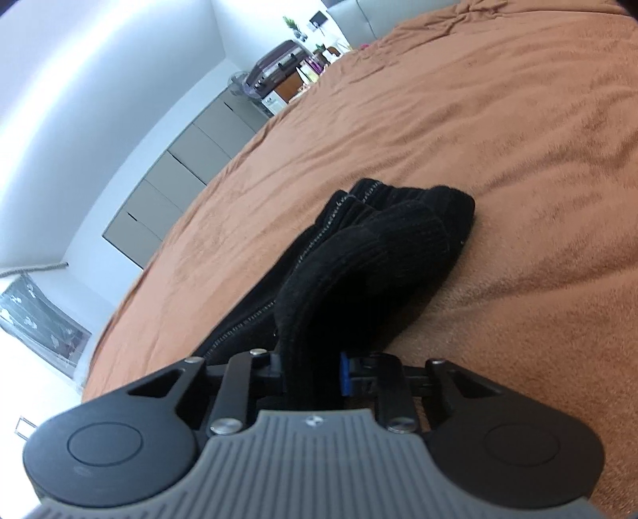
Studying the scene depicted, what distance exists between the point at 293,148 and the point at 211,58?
2.794 meters

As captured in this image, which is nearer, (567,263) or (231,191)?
(567,263)

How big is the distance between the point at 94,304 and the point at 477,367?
3.625 meters

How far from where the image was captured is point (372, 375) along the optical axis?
0.281 ft

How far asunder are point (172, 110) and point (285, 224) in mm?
3093

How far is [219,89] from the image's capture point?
8.535ft

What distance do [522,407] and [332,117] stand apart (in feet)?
1.867

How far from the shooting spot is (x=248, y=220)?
0.451m

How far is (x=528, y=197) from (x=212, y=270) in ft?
1.324

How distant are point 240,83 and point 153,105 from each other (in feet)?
2.911

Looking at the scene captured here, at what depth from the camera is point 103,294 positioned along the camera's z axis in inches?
110.13

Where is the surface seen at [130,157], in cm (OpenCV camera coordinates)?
(-197.8, -115.7, 252.6)

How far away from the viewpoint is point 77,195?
7.213ft

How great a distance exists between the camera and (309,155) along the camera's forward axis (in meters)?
0.454

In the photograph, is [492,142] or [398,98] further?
[398,98]

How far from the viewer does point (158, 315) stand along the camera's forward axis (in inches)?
19.82

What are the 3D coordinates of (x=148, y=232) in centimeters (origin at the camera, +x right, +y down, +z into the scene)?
(-181.9, -38.3, 279.4)

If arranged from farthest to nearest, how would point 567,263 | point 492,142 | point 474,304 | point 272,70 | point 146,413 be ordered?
point 272,70 → point 492,142 → point 474,304 → point 567,263 → point 146,413

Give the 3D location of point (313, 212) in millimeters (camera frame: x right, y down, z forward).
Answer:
(-6, -58, 304)

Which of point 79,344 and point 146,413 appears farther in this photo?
point 79,344

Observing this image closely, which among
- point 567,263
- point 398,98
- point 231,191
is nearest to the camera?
point 567,263

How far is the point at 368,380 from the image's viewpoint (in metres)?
0.086

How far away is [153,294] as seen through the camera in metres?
0.650
